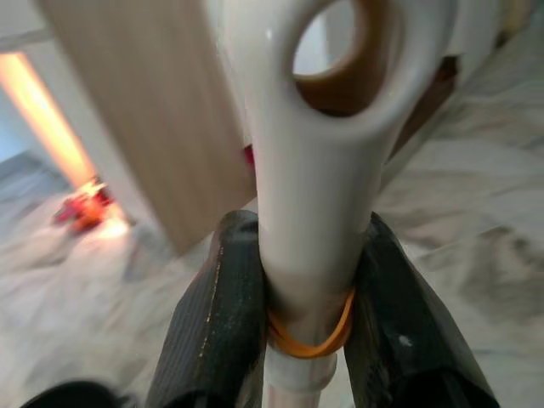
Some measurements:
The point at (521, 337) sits 83.8 centimetres from the camera.
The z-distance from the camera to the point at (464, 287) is 93.5 centimetres.
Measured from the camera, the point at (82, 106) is 97.3 centimetres away.
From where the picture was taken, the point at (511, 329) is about 85.0 centimetres away.
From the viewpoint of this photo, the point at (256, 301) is 6.0 centimetres away.
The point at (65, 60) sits 85.8 centimetres from the camera.
